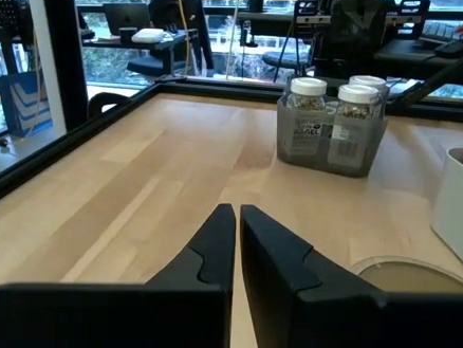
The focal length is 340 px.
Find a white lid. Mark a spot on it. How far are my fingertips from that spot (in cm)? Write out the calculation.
Where the fingertips would meet: pixel (227, 220), depth ≈ 11.0 cm
White lid: pixel (306, 87), depth ≈ 43.2 cm
Forward = object depth − fingertip depth = 43.2 − 11.0 = 32.2 cm
Right of the fingertips ≈ 12.9 cm
Down from the fingertips ≈ -11.2 cm
Distance = √(forward² + right² + down²) = √(32.2² + 12.9² + (-11.2)²) = 36.5 cm
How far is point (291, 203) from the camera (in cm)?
39.3
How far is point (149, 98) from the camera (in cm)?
74.5
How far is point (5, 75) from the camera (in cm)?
257.7
